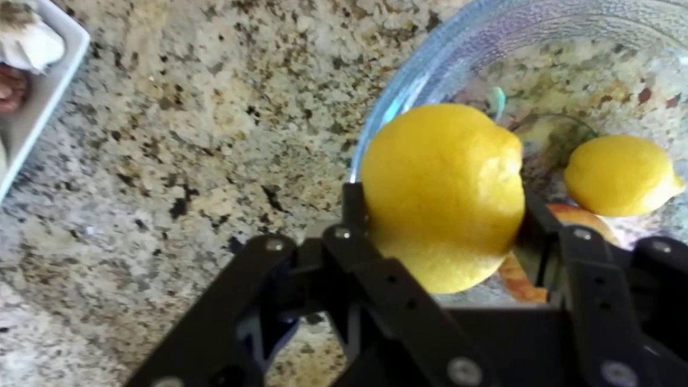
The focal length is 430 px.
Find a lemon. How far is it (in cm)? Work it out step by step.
Position in the image: (440, 178)
Opposite edges: (438, 105), (447, 292)
Span in the image = sqrt((447 - 438)^2 + (292 - 105)^2) = 187 px
Physical span ≈ 6.5 cm
Distance from the camera = focal length * physical span / span in the image = 430 * 6.5 / 187 = 14.9 cm
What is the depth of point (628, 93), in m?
0.32
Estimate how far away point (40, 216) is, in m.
0.40
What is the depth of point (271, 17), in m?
0.32
